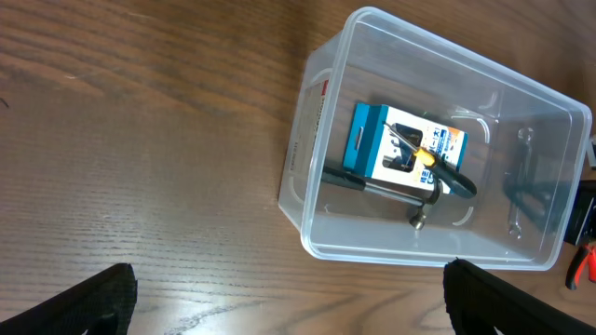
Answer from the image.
**Find the true width of the container. Measure in centimeters.**
approx. 18.5 centimetres

